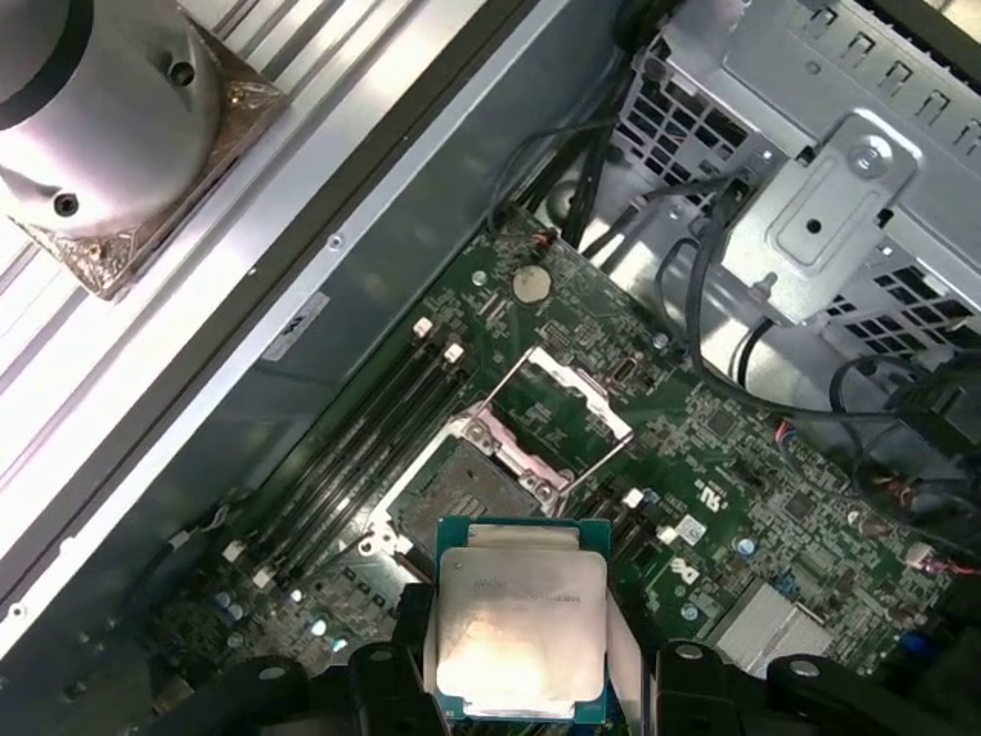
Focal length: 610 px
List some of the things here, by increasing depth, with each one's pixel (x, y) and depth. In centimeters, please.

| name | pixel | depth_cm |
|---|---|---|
| black cable | [497, 193] | 28.9 |
| black cable | [213, 519] | 29.4 |
| black cable | [836, 385] | 30.4 |
| black cable | [784, 450] | 31.4 |
| green motherboard | [702, 505] | 31.5 |
| black cable | [764, 325] | 32.4 |
| black cable | [661, 313] | 33.3 |
| black cable | [581, 207] | 33.5 |
| black cable | [644, 207] | 33.7 |
| black cable | [566, 155] | 34.2 |

